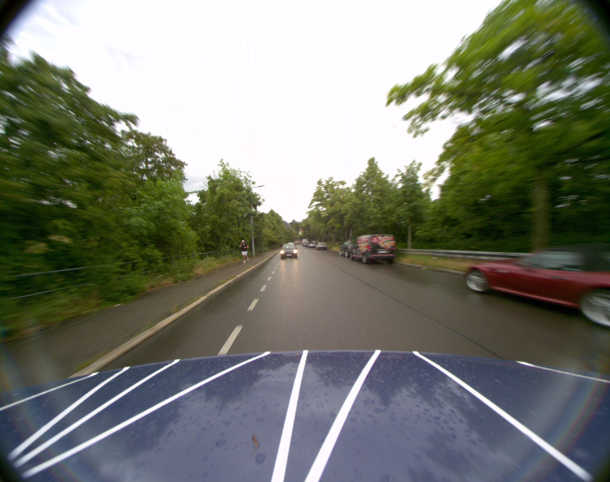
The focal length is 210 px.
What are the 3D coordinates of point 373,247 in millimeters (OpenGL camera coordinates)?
(4137, -250, -13245)

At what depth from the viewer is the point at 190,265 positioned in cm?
1023

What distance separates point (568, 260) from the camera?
3.89 m

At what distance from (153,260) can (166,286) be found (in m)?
1.32

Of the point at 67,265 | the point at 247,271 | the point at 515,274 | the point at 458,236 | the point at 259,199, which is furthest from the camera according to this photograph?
the point at 259,199

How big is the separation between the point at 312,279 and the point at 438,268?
589cm

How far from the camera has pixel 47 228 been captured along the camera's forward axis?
14.3ft

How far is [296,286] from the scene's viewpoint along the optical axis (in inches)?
324

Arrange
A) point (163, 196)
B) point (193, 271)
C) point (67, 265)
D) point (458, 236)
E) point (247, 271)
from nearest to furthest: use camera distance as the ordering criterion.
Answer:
point (67, 265)
point (163, 196)
point (193, 271)
point (247, 271)
point (458, 236)

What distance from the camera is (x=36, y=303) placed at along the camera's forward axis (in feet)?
14.6

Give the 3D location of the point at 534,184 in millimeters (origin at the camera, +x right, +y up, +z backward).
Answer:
(7412, 1914, -6969)

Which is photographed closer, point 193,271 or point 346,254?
point 193,271

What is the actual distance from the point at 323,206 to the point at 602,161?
30.6 meters

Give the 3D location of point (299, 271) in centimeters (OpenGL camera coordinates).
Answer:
(-40, -159, -1204)

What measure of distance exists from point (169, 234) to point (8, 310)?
5.20 metres

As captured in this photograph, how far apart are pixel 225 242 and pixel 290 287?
12.3m

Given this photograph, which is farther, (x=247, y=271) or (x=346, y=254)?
(x=346, y=254)

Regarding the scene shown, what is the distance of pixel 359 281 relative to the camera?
872 cm

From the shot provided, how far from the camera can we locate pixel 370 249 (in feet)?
43.7

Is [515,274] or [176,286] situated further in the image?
[176,286]

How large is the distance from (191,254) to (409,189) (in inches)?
514

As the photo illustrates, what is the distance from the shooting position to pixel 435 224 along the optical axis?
16.8 m

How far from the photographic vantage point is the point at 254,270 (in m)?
13.8
